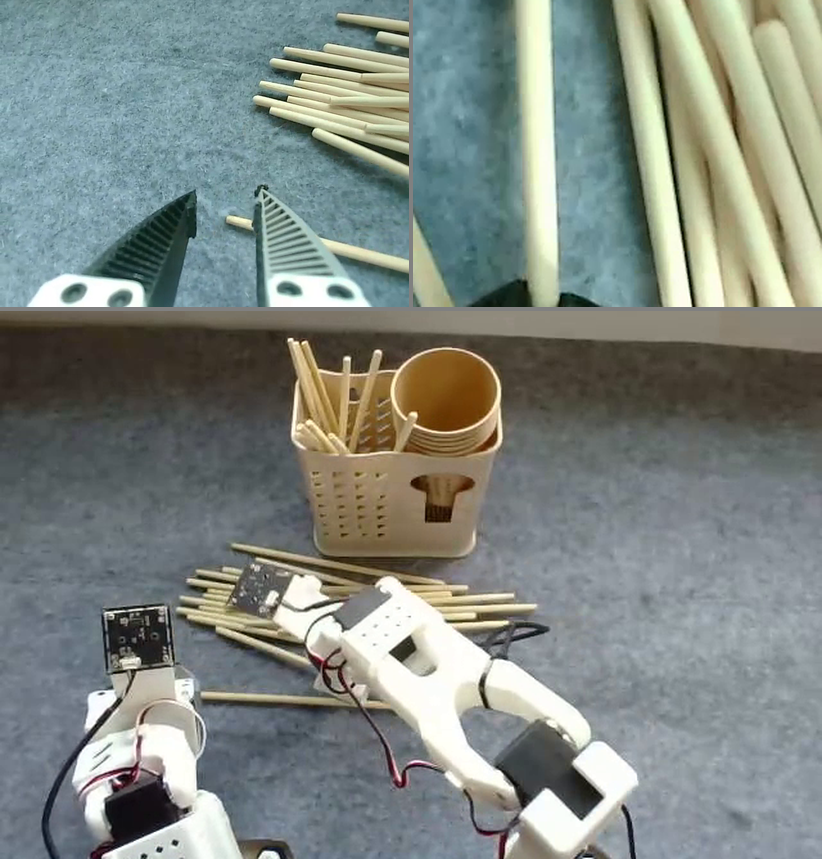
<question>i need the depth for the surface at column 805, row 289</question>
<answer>126 millimetres</answer>
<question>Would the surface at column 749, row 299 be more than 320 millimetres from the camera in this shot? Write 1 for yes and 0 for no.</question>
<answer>0</answer>
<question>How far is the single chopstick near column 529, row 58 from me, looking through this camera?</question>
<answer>110 millimetres</answer>
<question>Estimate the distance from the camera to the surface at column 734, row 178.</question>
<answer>120 millimetres</answer>
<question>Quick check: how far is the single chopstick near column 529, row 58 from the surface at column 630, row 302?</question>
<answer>53 millimetres</answer>
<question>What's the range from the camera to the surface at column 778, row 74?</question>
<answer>115 millimetres</answer>
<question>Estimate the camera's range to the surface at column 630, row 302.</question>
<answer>128 millimetres</answer>
